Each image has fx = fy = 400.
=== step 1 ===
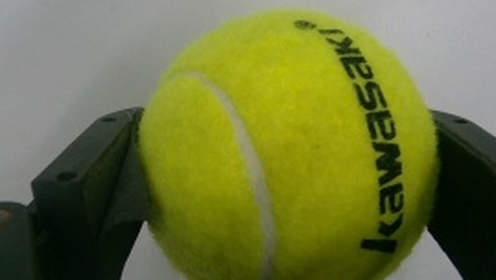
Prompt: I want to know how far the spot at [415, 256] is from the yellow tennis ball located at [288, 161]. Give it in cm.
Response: Around 14.8 centimeters.

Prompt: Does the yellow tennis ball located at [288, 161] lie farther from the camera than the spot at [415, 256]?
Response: no

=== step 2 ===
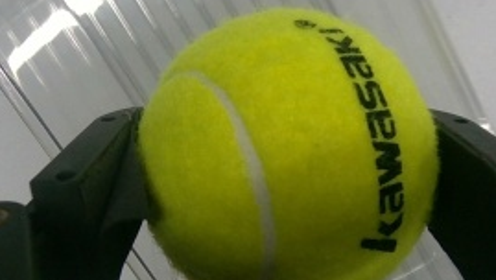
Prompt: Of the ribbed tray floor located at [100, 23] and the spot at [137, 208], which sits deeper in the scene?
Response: It's the ribbed tray floor located at [100, 23].

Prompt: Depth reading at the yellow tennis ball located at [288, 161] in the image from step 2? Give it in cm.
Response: Roughly 5.7 centimeters.

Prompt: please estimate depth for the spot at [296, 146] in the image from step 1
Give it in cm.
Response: Roughly 5.7 centimeters.

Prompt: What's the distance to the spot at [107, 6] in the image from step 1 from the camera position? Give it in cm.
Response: Roughly 15.0 centimeters from the viewpoint.

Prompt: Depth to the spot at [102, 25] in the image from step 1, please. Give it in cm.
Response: 15.0 centimeters, roughly.

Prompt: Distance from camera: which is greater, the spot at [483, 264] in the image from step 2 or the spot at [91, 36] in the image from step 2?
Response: The more distant is the spot at [91, 36] in the image from step 2.

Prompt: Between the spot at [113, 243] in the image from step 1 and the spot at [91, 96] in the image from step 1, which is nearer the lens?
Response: the spot at [113, 243] in the image from step 1

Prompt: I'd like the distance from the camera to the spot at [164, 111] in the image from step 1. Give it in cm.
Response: Approximately 6.9 centimeters.

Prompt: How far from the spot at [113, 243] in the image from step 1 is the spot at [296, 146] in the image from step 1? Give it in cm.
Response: Estimated: 4.2 centimeters.

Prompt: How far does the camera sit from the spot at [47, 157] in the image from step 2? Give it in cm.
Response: Roughly 17.8 centimeters.

